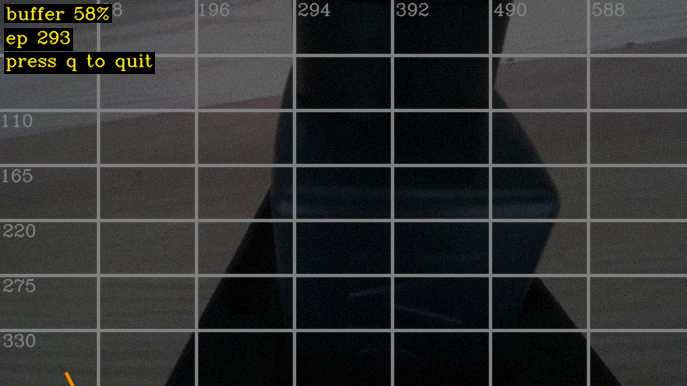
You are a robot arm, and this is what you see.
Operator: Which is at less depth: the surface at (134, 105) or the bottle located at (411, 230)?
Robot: the bottle located at (411, 230)
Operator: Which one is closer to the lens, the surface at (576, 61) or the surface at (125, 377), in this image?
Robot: the surface at (125, 377)
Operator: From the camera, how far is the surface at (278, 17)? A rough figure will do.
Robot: roughly 337 millimeters
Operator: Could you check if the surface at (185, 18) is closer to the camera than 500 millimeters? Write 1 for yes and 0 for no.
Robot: 1
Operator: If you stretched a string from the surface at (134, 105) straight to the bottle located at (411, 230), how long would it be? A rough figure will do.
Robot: roughly 408 millimeters
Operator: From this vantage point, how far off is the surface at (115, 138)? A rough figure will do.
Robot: roughly 373 millimeters
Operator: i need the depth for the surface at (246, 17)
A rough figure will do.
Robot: roughly 341 millimeters
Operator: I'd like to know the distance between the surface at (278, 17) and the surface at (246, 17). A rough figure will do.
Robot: roughly 27 millimeters
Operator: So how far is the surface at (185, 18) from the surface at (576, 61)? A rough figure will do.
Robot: roughly 305 millimeters
